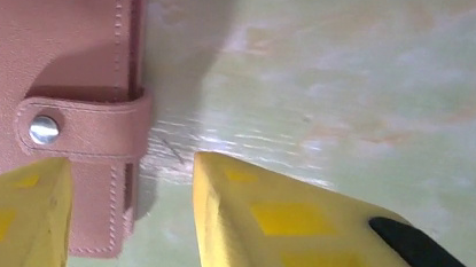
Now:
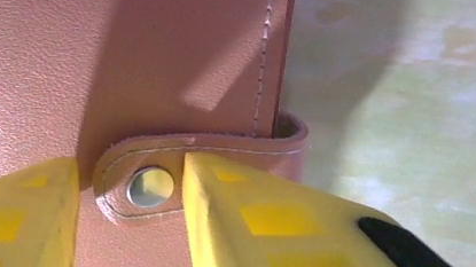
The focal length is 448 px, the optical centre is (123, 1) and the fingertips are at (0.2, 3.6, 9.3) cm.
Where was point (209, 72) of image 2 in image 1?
[86, 56]
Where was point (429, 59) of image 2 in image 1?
[239, 49]
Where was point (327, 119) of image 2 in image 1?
[177, 91]
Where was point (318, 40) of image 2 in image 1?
[166, 36]
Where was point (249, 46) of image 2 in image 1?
[108, 39]
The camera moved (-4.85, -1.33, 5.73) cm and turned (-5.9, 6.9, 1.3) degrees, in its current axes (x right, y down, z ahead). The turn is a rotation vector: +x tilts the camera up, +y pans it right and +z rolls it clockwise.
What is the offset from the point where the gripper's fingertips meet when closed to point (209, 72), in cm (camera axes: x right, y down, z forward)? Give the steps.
Same point in image 1: (86, 56)
Lens distortion: small
With the camera's turn undone = (86, 56) rotated by (5.9, -6.9, -1.3) degrees = (32, 12)
Parallax in x = 32 − 209 = -177 px
Pixels from centre = 32 − 123 = -91 px
Depth = (focal length × move right − pixels from centre × move ahead) / parallax = (448 × (-4.85) − (-91) × 5.73) / (-177) = (-2172.8 − (-521.43)) / (-177) = -1651.37 / (-177) = 9.3 cm
Right of the camera = (x − centre x) × depth / focal length = (209 − 123) × 9.3 / 448 = 1.8 cm
Down from the camera = (y − centre y) × depth / focal length = (72 − 1) × 9.3 / 448 = 1.5 cm
From the fingertips = (right, down, depth) − fingertips = (1.8, 1.5, 9.3) − (0.2, 3.6, 9.3) = (1.6, -2.1, 0.0) cm
Is that point where the fingertips would close? no
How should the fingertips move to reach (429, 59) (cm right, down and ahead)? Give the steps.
Same point in image 1: (239, 49)
Lens distortion: small
With the camera's turn undone = (239, 49) rotated by (5.9, -6.9, -1.3) degrees = (183, 0)
Parallax in x = 183 − 429 = -246 px
Pixels from centre = 183 − 123 = 60 px
Depth = (focal length × move right − pixels from centre × move ahead) / parallax = (448 × (-4.85) − 60 × 5.73) / (-246) = (-2172.8 − 343.8) / (-246) = -2516.6 / (-246) = 10.2 cm
Right of the camera = (x − centre x) × depth / focal length = (429 − 123) × 10.2 / 448 = 7.0 cm
Down from the camera = (y − centre y) × depth / focal length = (59 − 1) × 10.2 / 448 = 1.3 cm
From the fingertips = (right, down, depth) − fingertips = (7.0, 1.3, 10.2) − (0.2, 3.6, 9.3) = (6.8, -2.3, 0.9) cm
Is that point where the fingertips would close? no
